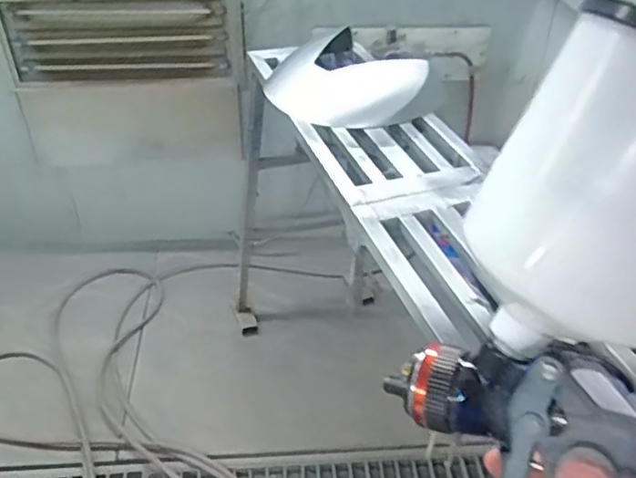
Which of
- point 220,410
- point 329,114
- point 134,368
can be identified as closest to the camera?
point 329,114

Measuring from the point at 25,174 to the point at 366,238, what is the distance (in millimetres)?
1289

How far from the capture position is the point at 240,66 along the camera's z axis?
1771 millimetres

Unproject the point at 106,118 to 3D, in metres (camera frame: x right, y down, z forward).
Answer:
(-0.634, -0.361, 1.898)

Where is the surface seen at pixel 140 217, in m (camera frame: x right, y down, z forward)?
(-0.596, -0.072, 2.136)

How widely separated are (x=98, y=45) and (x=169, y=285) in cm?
76.7

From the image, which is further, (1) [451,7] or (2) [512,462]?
(1) [451,7]

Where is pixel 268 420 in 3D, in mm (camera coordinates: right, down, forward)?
(-157, 575, 2009)

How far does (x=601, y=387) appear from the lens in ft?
2.61

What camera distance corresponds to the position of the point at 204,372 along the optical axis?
2022mm

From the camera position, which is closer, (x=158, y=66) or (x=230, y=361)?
(x=158, y=66)

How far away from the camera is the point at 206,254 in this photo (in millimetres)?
2272

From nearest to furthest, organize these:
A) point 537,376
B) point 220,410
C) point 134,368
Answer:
1. point 537,376
2. point 134,368
3. point 220,410

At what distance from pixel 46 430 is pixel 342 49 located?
4.051 feet

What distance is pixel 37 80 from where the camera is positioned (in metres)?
1.71

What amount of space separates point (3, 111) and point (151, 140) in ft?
1.41

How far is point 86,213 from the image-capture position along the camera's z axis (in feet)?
6.73

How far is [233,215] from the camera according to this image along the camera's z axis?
2.24 m

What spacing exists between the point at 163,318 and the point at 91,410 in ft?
1.40

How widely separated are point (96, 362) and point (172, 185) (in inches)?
25.52

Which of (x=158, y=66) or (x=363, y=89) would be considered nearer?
(x=363, y=89)

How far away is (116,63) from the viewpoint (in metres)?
1.78

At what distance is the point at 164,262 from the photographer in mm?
2223
